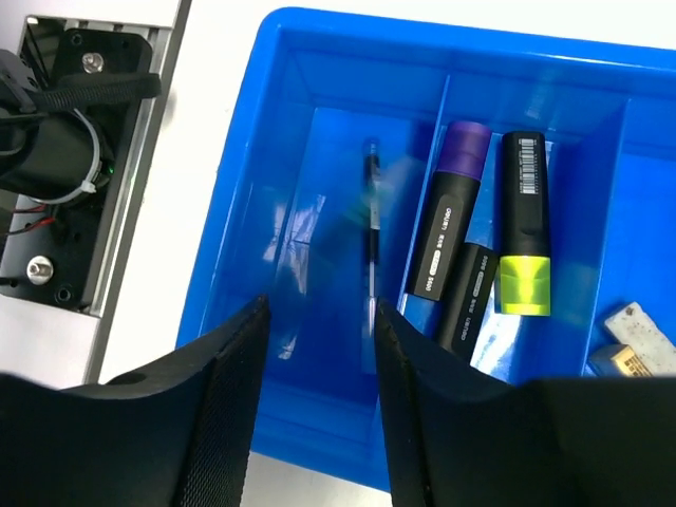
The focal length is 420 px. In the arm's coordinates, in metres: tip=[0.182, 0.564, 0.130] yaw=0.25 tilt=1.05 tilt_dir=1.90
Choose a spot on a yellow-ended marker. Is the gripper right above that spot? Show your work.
Yellow-ended marker: at (523, 233)
Going straight down, the gripper lands at: (350, 313)
Gap right in the picture ≈ 0.097 m
Gap up in the picture ≈ 0.043 m
Picture right, in the arm's axes = (cos(yaw), sin(yaw)) = (cos(0.25), sin(0.25)) = (0.969, 0.247)
Picture up, in the arm's axes = (-sin(yaw), cos(yaw)) = (-0.247, 0.969)
Move = gap right × picture right + gap up × picture up = 0.097 × (0.969, 0.247) + 0.043 × (-0.247, 0.969) = (0.083, 0.066) m
Goal = tip + move = (0.182, 0.564) + (0.083, 0.066) = (0.265, 0.630) m
Distance to move = √(0.083² + 0.066²) = 0.106 m
Lined up (within 0.02 m)? 0.106 ≥ 0.02, so no
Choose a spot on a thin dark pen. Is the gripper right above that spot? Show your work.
Thin dark pen: at (370, 233)
Going straight down, the gripper lands at: (350, 313)
Gap right in the picture ≈ 0.013 m
Gap up in the picture ≈ 0.049 m
Picture right, in the arm's axes = (cos(yaw), sin(yaw)) = (cos(0.25), sin(0.25)) = (0.969, 0.247)
Picture up, in the arm's axes = (-sin(yaw), cos(yaw)) = (-0.247, 0.969)
Move = gap right × picture right + gap up × picture up = 0.013 × (0.969, 0.247) + 0.049 × (-0.247, 0.969) = (0.000, 0.051) m
Goal = tip + move = (0.182, 0.564) + (0.000, 0.051) = (0.182, 0.615) m
Distance to move = √(0.000² + 0.051²) = 0.051 m
Lined up (within 0.02 m)? 0.051 ≥ 0.02, so no
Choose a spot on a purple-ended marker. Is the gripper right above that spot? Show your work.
Purple-ended marker: at (449, 211)
Going straight down, the gripper lands at: (350, 313)
Gap right in the picture ≈ 0.058 m
Gap up in the picture ≈ 0.057 m
Picture right, in the arm's axes = (cos(yaw), sin(yaw)) = (cos(0.25), sin(0.25)) = (0.969, 0.247)
Picture up, in the arm's axes = (-sin(yaw), cos(yaw)) = (-0.247, 0.969)
Move = gap right × picture right + gap up × picture up = 0.058 × (0.969, 0.247) + 0.057 × (-0.247, 0.969) = (0.042, 0.070) m
Goal = tip + move = (0.182, 0.564) + (0.042, 0.070) = (0.224, 0.634) m
Distance to move = √(0.042² + 0.070²) = 0.082 m
Lined up (within 0.02 m)? 0.082 ≥ 0.02, so no
